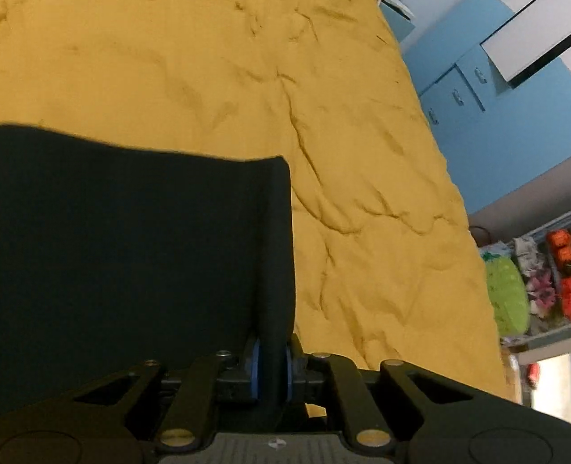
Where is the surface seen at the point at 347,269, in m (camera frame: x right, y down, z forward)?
(0.049, 0.029, 0.261)

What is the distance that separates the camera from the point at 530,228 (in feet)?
4.433

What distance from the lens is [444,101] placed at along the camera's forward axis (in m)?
1.562

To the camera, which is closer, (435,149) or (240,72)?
(240,72)

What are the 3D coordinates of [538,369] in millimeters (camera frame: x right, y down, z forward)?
(1362, 690, 1294)

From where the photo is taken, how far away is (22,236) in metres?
0.133

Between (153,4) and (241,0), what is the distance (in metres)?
0.145

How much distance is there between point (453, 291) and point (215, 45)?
354 mm

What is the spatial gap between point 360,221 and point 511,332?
1.060 m

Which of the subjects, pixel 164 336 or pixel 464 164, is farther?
pixel 464 164

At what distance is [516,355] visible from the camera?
1.324 metres

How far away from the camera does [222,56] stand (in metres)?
0.303

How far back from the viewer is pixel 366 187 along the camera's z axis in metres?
0.321

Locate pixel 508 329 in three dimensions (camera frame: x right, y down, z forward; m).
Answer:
(0.800, 0.325, 0.964)

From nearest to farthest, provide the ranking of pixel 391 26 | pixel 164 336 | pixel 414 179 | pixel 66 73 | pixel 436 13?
pixel 164 336 → pixel 66 73 → pixel 414 179 → pixel 391 26 → pixel 436 13

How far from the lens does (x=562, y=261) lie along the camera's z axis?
109.2 centimetres

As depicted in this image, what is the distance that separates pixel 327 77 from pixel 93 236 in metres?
0.348

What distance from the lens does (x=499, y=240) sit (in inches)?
59.30

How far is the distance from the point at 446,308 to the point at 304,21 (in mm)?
467

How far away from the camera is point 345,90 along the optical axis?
0.398 meters

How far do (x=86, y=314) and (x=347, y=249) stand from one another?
201mm

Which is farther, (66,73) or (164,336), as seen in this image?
(66,73)

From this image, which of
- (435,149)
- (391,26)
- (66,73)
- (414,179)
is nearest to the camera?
(66,73)
